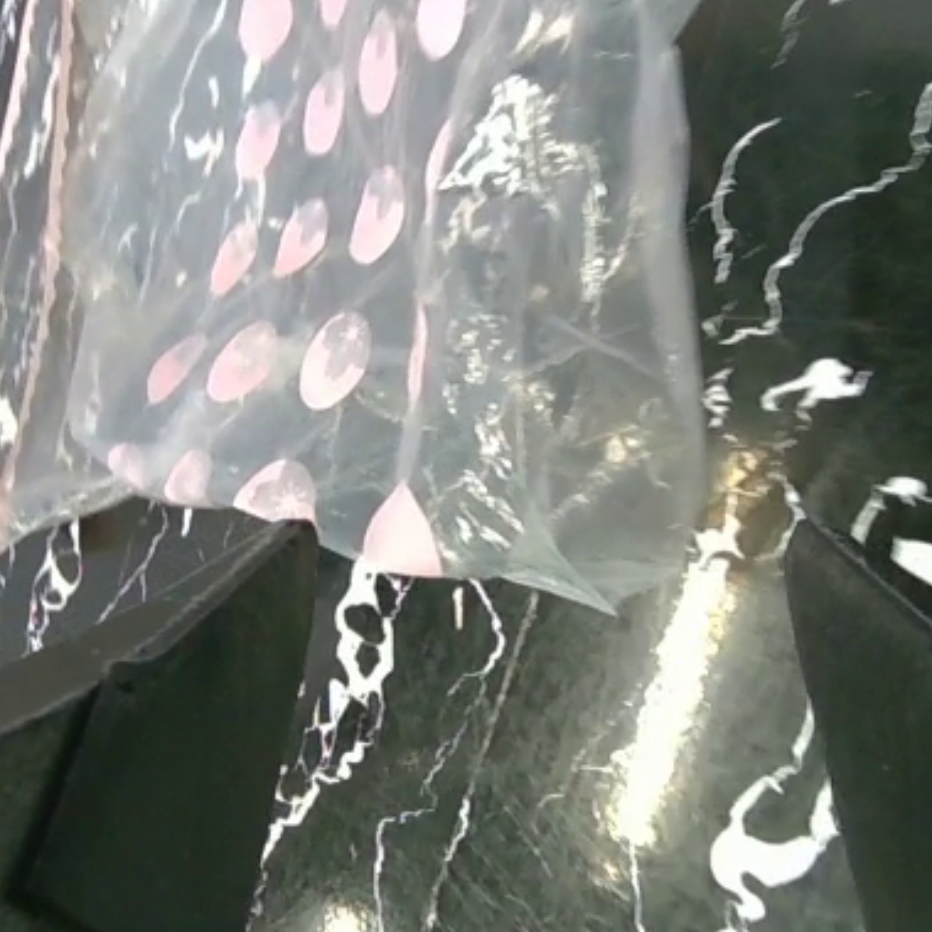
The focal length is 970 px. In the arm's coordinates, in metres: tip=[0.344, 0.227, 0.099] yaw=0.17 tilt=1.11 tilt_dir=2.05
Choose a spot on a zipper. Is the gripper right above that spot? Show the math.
Zipper: pixel (13, 311)
Spot straight below the gripper: (757, 549)
Error right in the picture: about -0.322 m
Error up in the picture: about 0.104 m
Picture right, in the arm's axes = (cos(yaw), sin(yaw)) = (cos(0.17), sin(0.17)) = (0.986, 0.169)
Picture up, in the arm's axes = (-sin(yaw), cos(yaw)) = (-0.169, 0.986)
Move = error right * picture right + error up * picture up = -0.322 * (0.986, 0.169) + 0.104 * (-0.169, 0.986) = (-0.335, 0.048) m
Target = tip + move = (0.344, 0.227) + (-0.335, 0.048) = (0.009, 0.275) m
Distance to move = sqrt((-0.335)^2 + 0.048^2) = 0.338 m
Lined up (within 0.02 m)? 0.338 >= 0.02, so no
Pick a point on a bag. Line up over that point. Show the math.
Bag: pixel (382, 237)
Spot straight below the gripper: (757, 549)
Error right in the picture: about -0.114 m
Error up in the picture: about 0.097 m
Picture right, in the arm's axes = (cos(yaw), sin(yaw)) = (cos(0.17), sin(0.17)) = (0.986, 0.169)
Picture up, in the arm's axes = (-sin(yaw), cos(yaw)) = (-0.169, 0.986)
Move = error right * picture right + error up * picture up = -0.114 * (0.986, 0.169) + 0.097 * (-0.169, 0.986) = (-0.129, 0.076) m
Target = tip + move = (0.344, 0.227) + (-0.129, 0.076) = (0.215, 0.303) m
Distance to move = sqrt((-0.129)^2 + 0.076^2) = 0.150 m
Already lined up (within 0.02 m)? 0.150 >= 0.02, so no
